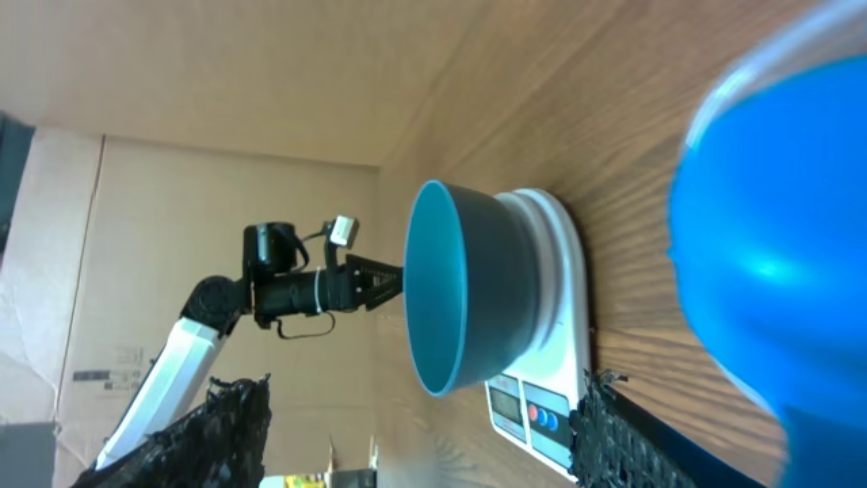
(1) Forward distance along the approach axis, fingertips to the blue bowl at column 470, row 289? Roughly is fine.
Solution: About 16 centimetres.
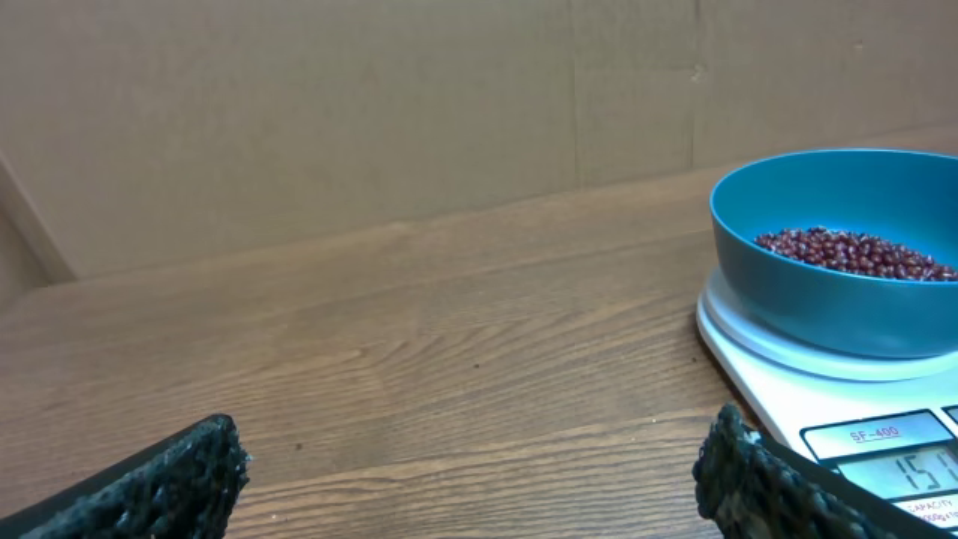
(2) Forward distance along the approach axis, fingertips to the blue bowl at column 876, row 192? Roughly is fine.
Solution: About 25 centimetres.
